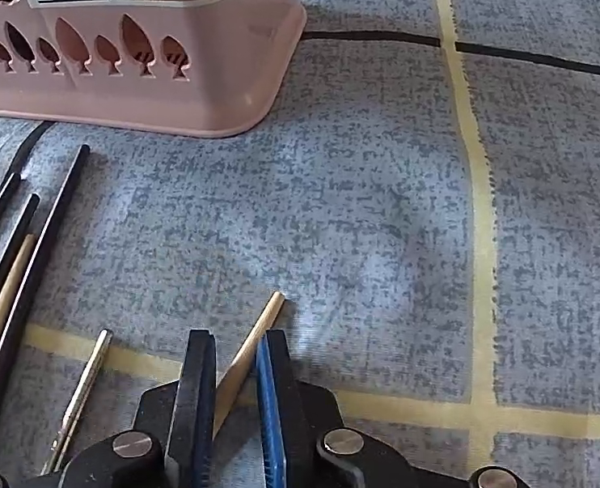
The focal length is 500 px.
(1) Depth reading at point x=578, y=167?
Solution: approximately 0.158 metres
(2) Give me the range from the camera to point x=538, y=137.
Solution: approximately 0.167 metres
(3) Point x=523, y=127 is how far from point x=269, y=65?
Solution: approximately 0.100 metres
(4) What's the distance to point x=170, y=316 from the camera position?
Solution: approximately 0.136 metres
